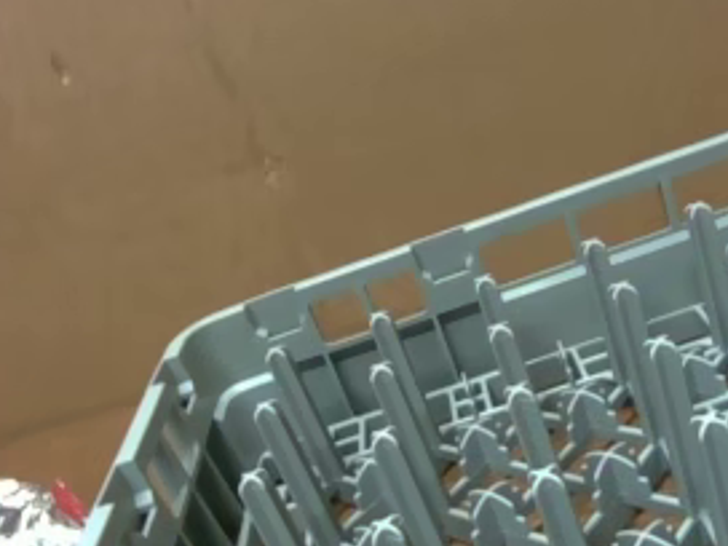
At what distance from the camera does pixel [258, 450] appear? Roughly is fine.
about 45 centimetres
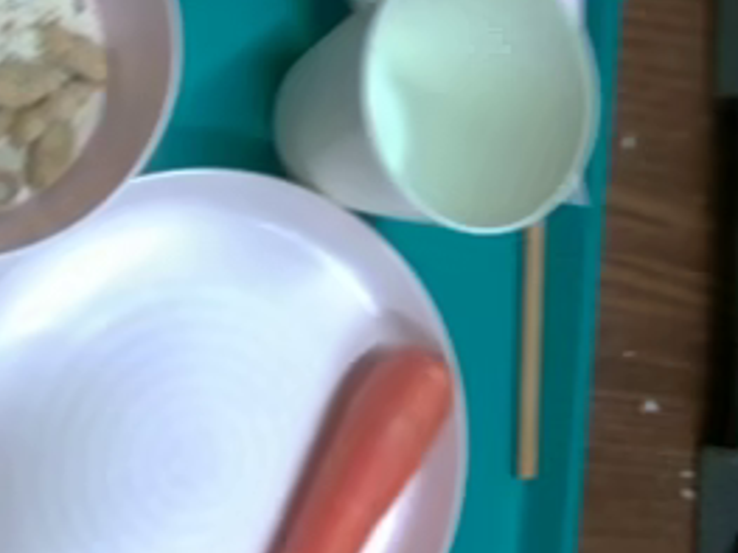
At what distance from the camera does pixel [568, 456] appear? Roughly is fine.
about 36 centimetres
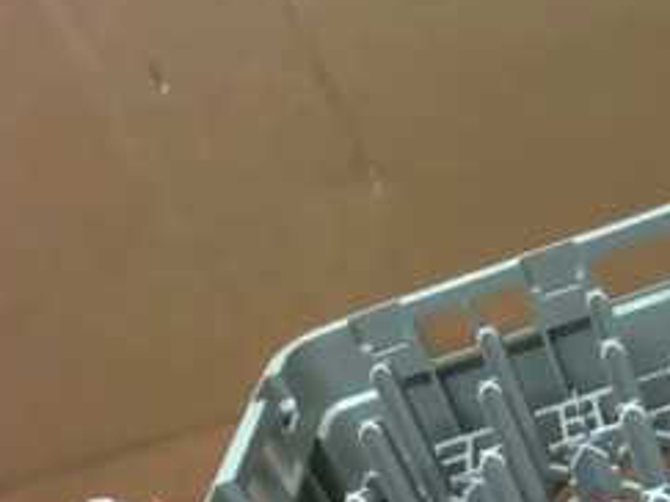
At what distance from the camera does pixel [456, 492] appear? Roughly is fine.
about 43 centimetres
